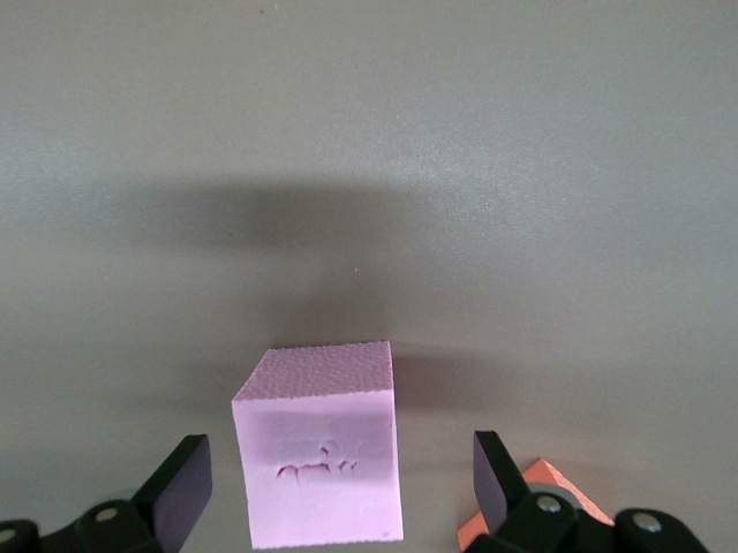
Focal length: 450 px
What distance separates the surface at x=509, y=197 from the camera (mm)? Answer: approximately 204 mm
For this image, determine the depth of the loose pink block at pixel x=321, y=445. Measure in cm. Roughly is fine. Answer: approximately 17 cm
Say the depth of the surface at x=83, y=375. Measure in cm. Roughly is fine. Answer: approximately 22 cm
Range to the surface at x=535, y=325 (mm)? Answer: approximately 214 mm
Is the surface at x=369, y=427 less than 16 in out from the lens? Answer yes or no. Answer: yes
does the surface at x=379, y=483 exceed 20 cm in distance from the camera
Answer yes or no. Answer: no
